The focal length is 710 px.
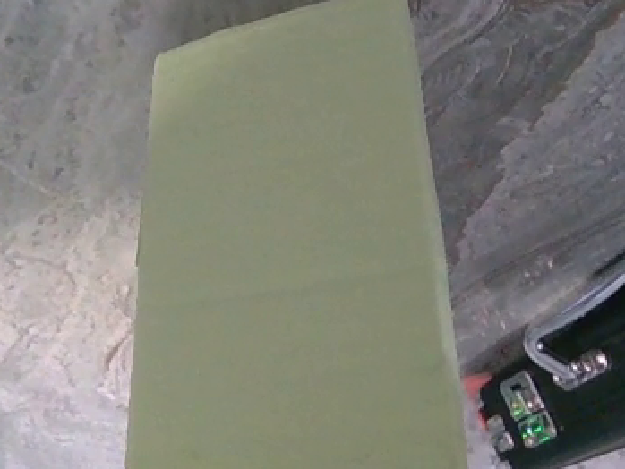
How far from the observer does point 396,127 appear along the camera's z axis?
0.288 feet

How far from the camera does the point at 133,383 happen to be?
8.5cm

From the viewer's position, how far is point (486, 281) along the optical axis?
0.29 meters

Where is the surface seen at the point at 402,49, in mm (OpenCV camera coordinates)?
(11, -24, 92)

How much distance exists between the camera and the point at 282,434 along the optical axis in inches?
3.06

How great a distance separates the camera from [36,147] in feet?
0.42

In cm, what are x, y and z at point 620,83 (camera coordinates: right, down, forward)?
(7.7, -3.8, 18.1)

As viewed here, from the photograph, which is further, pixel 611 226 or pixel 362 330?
pixel 611 226

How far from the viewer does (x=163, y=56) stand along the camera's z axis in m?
0.10

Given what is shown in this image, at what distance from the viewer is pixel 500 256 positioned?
0.27 metres

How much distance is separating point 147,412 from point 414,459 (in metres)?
0.03

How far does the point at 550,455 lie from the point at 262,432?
14.75 inches

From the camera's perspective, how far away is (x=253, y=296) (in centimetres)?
8.4

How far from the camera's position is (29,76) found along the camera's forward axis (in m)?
0.11

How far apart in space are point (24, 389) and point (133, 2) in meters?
0.16

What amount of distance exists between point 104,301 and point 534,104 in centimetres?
12.3

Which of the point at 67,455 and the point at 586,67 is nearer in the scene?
the point at 586,67

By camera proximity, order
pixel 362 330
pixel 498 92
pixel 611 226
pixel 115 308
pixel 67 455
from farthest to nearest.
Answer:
pixel 67 455 > pixel 611 226 > pixel 115 308 > pixel 498 92 > pixel 362 330

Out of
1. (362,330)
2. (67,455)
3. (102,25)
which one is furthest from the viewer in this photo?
(67,455)

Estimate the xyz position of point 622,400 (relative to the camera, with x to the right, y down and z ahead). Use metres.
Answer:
(0.156, 0.084, 0.360)

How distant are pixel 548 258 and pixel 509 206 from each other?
0.07m

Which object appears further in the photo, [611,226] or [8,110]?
[611,226]

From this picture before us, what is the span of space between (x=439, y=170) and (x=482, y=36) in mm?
50
